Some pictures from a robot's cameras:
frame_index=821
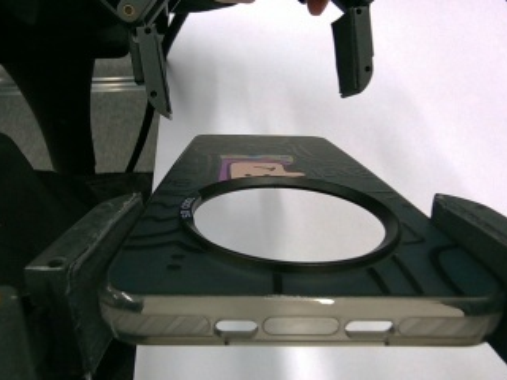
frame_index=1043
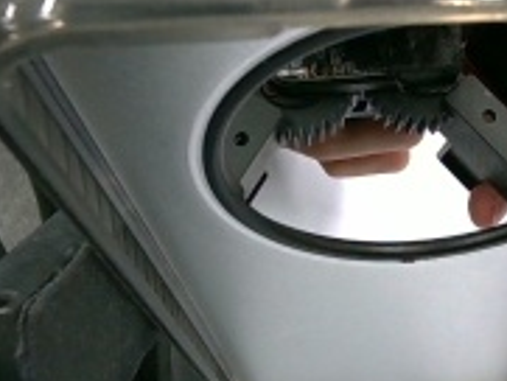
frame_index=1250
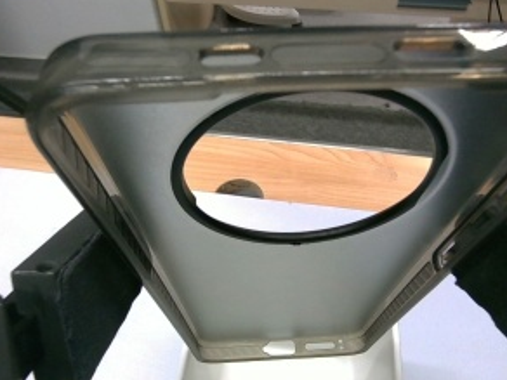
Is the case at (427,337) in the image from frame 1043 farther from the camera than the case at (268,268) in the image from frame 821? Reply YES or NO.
YES.
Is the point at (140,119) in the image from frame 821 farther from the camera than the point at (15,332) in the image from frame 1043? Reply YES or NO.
YES.
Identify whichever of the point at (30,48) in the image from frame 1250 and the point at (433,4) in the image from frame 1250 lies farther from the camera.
The point at (30,48) in the image from frame 1250.
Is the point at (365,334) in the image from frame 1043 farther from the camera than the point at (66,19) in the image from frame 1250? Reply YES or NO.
NO.
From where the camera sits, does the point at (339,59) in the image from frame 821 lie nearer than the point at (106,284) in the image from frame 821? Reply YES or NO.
NO.
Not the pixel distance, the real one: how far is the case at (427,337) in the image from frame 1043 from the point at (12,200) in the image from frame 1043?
53.8 inches.
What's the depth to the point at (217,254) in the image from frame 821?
3.0 inches.
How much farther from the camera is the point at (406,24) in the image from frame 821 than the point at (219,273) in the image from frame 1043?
15.2 inches.
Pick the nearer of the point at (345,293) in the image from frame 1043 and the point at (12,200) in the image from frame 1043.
The point at (345,293) in the image from frame 1043.
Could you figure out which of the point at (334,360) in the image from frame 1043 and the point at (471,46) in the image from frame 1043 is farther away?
The point at (471,46) in the image from frame 1043.
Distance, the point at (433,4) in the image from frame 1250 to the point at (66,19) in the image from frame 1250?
49.1 inches.
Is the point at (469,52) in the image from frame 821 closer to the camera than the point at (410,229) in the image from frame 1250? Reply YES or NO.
NO.
